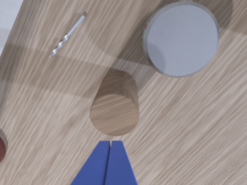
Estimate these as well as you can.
From the camera, how far is the cylinder seen at [116, 104] in centimetres? 19.8 cm.
Which has more distance from the camera: the can seen at [180, 39] or the spot at pixel [190, 182]? The spot at pixel [190, 182].
How much distance separates the camera from the spot at pixel [198, 50] in centimetres? 22.0 cm.
What's the camera depth reading for the spot at pixel [191, 158] in centimetres? 32.2 cm.
Which sits closer to the camera, the spot at pixel [198, 63] or the spot at pixel [74, 171], in this frame? The spot at pixel [198, 63].
How far is the spot at pixel [72, 164] from me, looking through this camera in centimetres? 33.6 cm.
